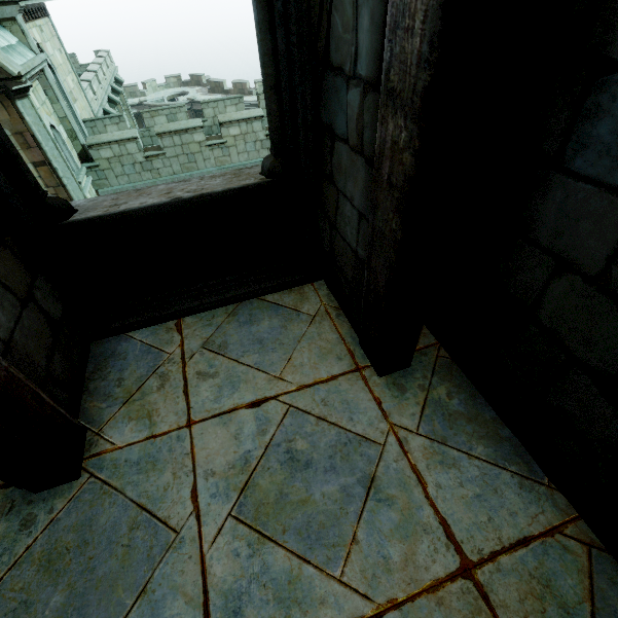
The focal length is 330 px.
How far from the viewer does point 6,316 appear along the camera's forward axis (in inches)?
71.1

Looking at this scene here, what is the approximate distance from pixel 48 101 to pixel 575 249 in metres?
17.6

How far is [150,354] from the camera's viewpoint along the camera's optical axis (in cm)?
256

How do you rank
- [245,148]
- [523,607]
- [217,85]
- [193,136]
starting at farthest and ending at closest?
[217,85] > [245,148] > [193,136] > [523,607]

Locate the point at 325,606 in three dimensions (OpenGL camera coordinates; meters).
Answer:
(0.07, -1.35, -1.48)

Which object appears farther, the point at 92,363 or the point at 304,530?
the point at 92,363

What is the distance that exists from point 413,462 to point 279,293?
1.73m

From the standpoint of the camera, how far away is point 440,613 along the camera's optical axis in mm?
1445

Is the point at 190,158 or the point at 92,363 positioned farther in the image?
the point at 190,158

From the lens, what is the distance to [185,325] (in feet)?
9.05

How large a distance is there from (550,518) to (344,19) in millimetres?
2617

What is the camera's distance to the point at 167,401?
2258 millimetres

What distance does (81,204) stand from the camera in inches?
101

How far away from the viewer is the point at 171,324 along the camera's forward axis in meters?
2.78

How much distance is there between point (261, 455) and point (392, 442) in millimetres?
792

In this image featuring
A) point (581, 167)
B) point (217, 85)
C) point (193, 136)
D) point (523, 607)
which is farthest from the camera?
point (217, 85)

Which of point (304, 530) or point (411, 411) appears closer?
point (304, 530)

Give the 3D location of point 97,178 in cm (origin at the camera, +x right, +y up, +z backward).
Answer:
(-943, 577, -1455)

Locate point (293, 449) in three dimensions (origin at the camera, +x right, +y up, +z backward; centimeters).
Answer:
(-10, -86, -198)

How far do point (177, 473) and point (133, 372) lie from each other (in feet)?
2.96

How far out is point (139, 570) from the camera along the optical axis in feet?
5.25

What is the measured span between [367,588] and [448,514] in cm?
54

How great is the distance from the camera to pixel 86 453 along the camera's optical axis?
2.03 metres
